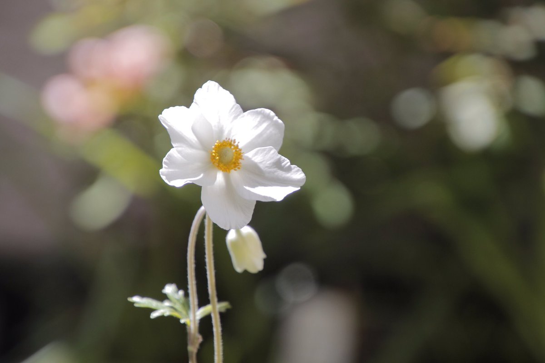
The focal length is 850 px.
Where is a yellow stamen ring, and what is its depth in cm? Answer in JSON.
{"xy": [226, 155], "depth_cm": 38.1}
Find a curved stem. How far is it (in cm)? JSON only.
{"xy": [193, 289], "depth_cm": 37.0}
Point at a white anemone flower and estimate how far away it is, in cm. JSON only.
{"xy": [228, 155], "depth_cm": 38.3}
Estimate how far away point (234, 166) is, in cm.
38.2
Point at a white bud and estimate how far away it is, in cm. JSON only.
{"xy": [245, 250], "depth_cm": 41.2}
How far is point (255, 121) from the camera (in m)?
0.375
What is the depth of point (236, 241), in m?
0.411
